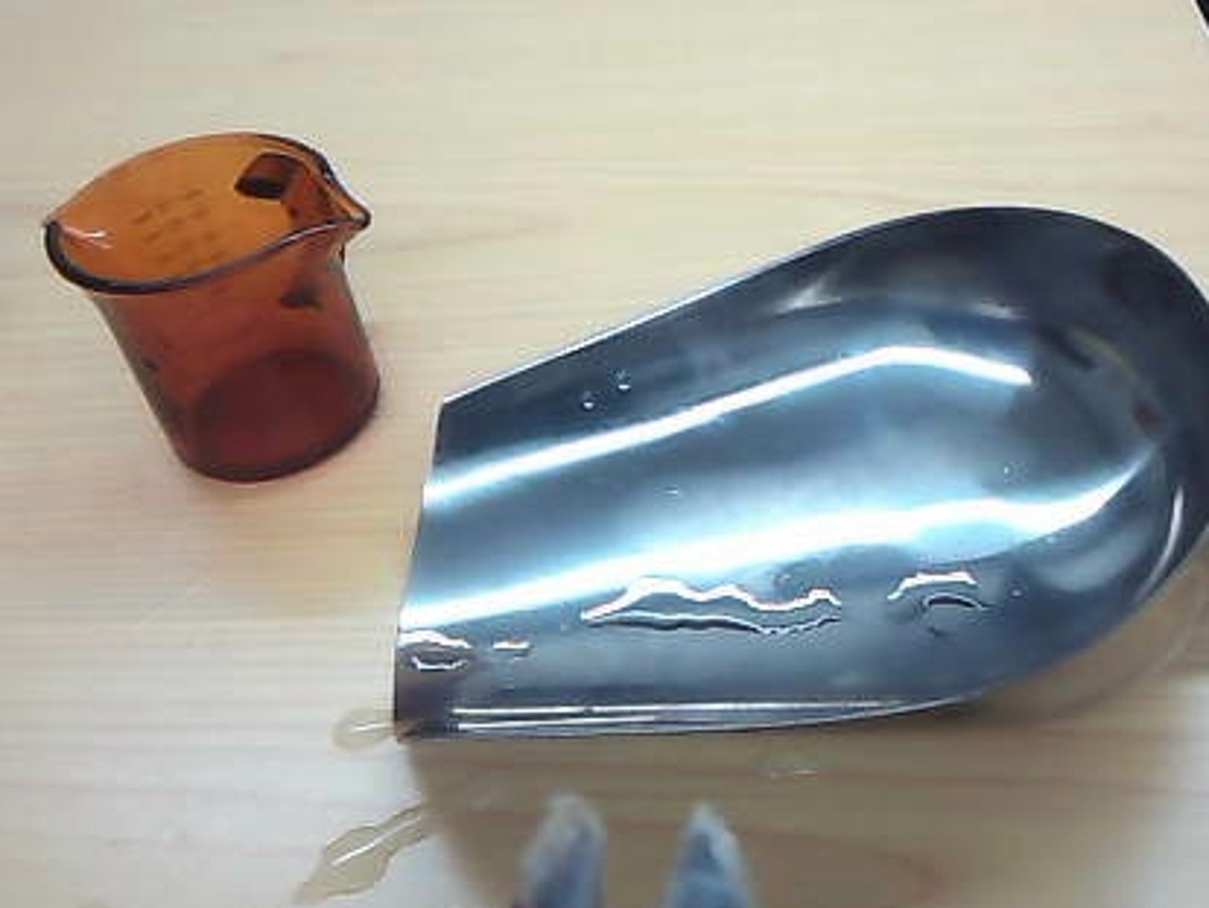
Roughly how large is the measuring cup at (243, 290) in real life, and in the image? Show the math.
Actual size ≈ 8.0 cm
Endpoints: (151, 149), (344, 442)
Size in the image = √((344 − 151)² + (442 − 149)²) = 351 px
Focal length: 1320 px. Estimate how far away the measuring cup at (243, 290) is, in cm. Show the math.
Depth = focal length × actual size / size in the image = 1320 × 8.0 / 351 = 30.1 cm
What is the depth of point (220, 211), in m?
0.315
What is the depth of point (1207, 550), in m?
0.219
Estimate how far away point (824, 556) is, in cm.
26.7
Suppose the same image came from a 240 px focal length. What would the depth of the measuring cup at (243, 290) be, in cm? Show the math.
Depth = focal length × actual size / size in the image = 240 × 8.0 / 351 = 5.5 cm
